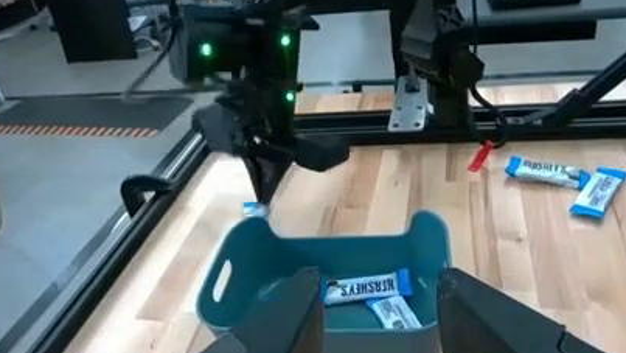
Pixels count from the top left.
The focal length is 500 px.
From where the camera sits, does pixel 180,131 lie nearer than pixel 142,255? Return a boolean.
false

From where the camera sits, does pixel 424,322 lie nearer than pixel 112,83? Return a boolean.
true

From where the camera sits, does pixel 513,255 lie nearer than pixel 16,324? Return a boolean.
true

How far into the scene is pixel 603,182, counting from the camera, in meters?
0.552

